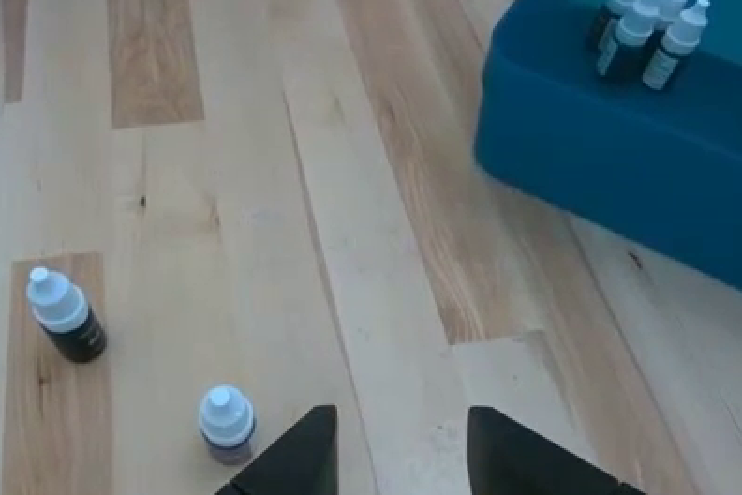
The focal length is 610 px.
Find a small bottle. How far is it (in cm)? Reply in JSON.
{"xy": [62, 310], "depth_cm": 21.4}
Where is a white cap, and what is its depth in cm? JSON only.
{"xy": [227, 413], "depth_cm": 19.2}
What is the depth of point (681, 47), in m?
0.32
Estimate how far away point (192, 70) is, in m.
0.33
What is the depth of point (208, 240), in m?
0.28
